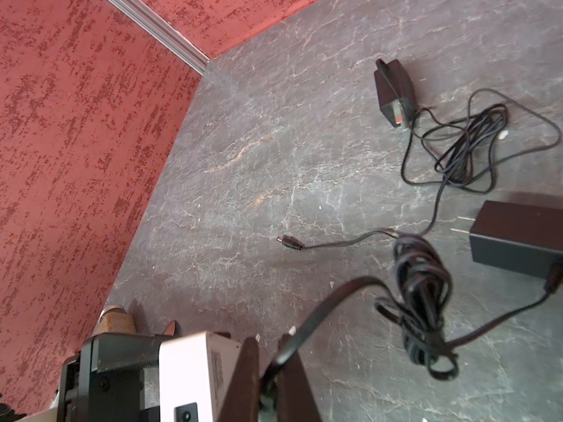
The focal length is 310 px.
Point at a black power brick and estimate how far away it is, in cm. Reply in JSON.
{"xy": [525, 240], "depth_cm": 17.7}
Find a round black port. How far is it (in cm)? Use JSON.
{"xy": [185, 415], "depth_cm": 12.7}
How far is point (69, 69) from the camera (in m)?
0.670
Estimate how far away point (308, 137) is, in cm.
40.1
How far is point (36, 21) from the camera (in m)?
0.631
